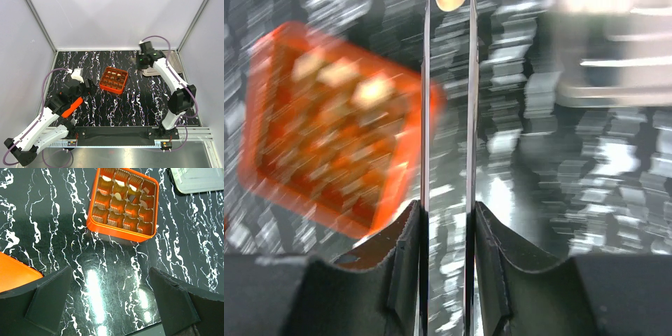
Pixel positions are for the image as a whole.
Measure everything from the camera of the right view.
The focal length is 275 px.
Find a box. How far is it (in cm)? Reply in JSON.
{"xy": [329, 127], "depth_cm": 33.9}
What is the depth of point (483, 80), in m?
0.307
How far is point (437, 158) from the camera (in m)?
0.339
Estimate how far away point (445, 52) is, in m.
0.307
